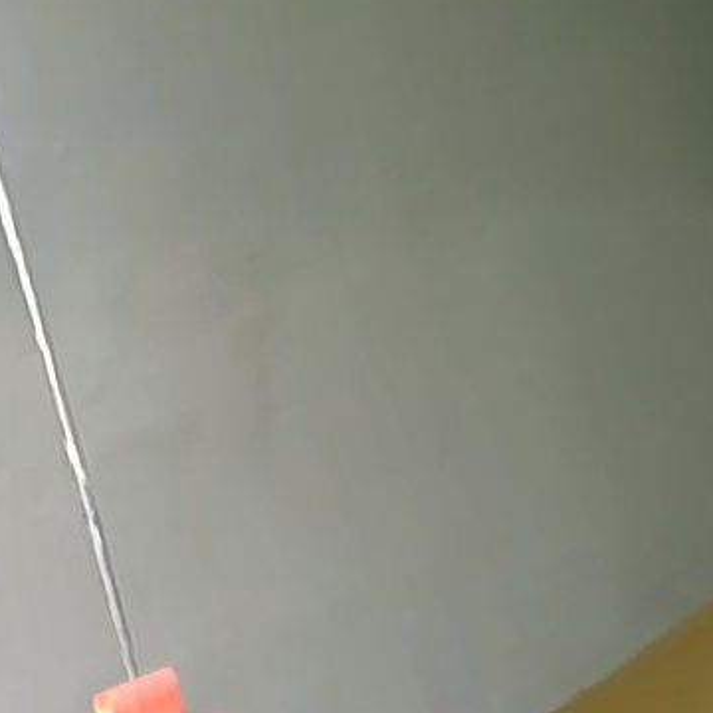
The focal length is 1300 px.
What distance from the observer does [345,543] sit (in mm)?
1264

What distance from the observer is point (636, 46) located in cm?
168.8

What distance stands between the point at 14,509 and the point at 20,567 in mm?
39

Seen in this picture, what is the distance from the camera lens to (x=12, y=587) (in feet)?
2.790

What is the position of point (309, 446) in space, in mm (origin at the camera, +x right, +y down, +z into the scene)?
(-45, 85, 1240)

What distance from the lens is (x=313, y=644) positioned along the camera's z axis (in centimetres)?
129.0

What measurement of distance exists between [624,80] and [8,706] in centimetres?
122.3

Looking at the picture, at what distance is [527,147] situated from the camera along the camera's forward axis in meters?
1.706

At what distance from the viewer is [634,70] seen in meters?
1.725

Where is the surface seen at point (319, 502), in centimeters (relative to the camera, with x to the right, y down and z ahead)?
(-3.6, 13.9, 126.1)

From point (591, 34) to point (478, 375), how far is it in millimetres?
490

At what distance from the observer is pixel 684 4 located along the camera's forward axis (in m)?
1.591

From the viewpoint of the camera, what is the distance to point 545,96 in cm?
179.1

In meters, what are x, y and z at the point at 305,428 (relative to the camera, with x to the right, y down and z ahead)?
(-0.048, 0.067, 1.233)

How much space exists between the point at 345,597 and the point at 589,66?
34.61 inches

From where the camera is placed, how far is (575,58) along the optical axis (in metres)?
1.813
